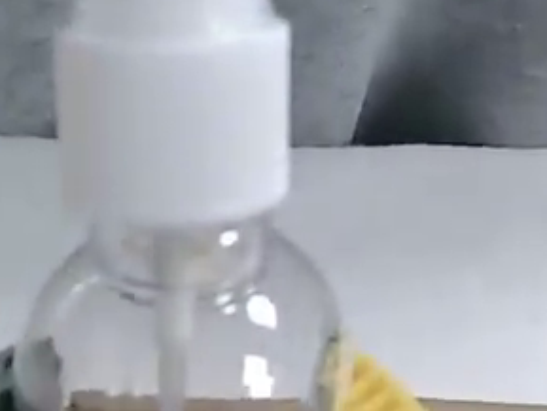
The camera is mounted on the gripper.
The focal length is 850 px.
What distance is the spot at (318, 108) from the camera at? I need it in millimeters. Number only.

362

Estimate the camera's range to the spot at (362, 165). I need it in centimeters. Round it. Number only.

35

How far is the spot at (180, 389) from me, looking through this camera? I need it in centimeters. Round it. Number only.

10

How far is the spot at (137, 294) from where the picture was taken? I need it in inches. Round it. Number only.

4

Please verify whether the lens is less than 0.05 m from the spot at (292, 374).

No

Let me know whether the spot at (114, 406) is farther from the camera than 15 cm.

No

